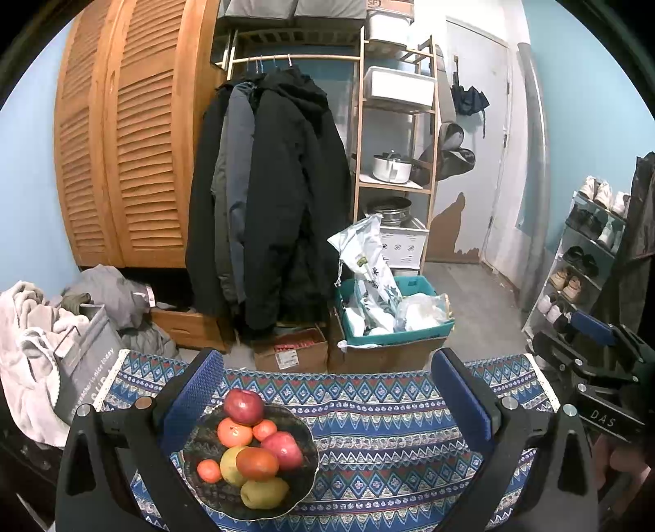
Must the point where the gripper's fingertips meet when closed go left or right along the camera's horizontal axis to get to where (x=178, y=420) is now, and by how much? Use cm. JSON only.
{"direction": "left", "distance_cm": 5.2}

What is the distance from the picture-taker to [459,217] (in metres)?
1.698

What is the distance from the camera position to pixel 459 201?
163.2 cm

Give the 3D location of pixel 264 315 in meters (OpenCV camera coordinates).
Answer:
(-0.180, 0.115, 0.713)

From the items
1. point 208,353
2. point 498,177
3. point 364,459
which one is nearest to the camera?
point 208,353

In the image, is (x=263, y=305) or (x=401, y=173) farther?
(x=401, y=173)

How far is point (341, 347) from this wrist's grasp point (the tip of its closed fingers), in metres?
0.591

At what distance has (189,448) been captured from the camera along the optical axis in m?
0.334

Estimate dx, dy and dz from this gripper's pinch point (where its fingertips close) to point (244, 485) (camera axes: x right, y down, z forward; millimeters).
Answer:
(-126, 289, 142)

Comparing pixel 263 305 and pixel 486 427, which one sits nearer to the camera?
pixel 486 427

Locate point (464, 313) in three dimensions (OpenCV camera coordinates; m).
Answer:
(0.824, 0.221, 1.331)

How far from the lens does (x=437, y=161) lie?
836 millimetres

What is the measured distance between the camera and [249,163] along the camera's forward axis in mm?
579

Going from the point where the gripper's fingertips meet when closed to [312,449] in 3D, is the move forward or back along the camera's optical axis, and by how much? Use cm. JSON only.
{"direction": "forward", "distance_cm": 21.3}

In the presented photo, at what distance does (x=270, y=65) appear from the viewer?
63.9 cm

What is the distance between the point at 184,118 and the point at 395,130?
34.38 inches

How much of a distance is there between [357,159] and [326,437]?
80.5 cm

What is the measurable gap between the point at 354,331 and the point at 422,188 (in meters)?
0.568

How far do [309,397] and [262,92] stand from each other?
773mm

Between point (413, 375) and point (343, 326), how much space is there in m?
0.281

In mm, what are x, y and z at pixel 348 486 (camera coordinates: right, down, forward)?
(37, 345, 304)

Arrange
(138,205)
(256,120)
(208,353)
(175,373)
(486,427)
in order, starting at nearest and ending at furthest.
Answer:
1. (486,427)
2. (208,353)
3. (175,373)
4. (256,120)
5. (138,205)

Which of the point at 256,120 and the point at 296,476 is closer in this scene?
the point at 296,476

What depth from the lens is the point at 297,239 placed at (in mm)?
725

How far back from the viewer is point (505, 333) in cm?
116.5

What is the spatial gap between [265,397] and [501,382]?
57.6cm

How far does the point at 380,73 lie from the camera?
591 mm
